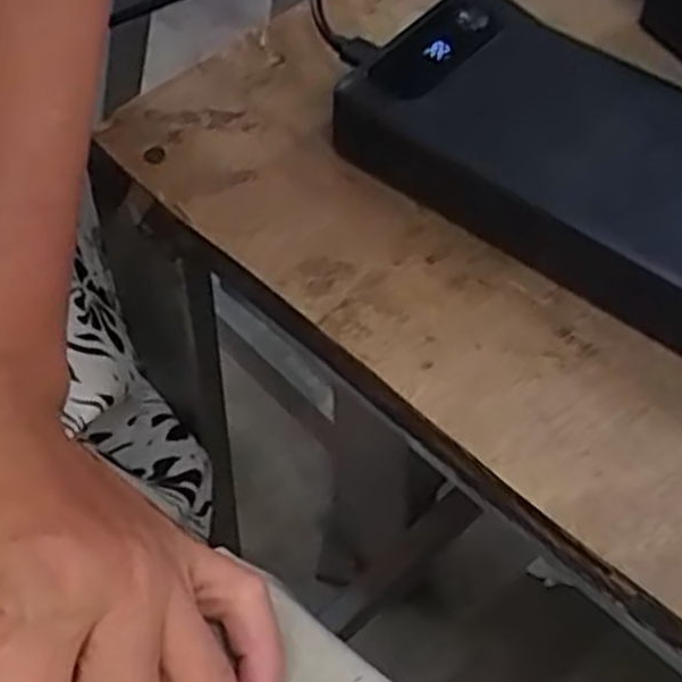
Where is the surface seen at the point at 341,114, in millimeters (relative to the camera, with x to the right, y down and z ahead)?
(-1, -73, 303)

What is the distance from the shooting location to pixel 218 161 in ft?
1.024

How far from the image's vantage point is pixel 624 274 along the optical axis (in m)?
0.260

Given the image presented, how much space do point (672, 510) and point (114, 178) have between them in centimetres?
21.0

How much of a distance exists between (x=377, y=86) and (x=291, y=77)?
0.051 m

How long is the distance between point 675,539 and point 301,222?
0.480ft

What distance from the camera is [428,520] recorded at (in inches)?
34.44

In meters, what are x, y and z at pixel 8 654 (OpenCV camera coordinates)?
(-0.072, 0.068, 0.183)

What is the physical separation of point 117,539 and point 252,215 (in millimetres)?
130

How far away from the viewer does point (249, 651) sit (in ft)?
0.741

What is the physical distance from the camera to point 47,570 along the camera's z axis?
0.188 m

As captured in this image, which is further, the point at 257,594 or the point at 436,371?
the point at 436,371

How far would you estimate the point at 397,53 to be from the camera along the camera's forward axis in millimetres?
316

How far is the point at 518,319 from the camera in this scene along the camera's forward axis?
27.4cm

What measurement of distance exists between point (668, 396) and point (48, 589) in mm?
174

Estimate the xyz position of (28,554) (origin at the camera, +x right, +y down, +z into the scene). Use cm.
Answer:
(-6.9, 4.7, 19.0)

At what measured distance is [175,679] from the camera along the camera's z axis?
0.205m

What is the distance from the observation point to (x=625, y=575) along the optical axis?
0.225 m

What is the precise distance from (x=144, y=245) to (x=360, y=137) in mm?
88
